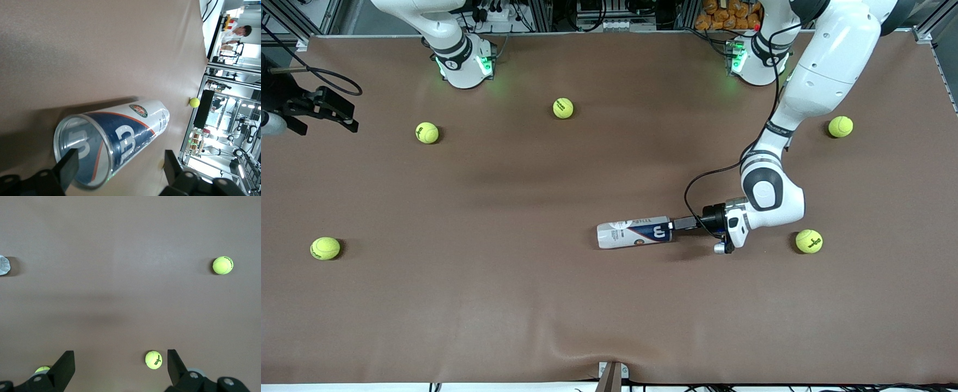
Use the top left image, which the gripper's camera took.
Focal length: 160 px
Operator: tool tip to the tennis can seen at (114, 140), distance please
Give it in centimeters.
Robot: ~2.7 cm.
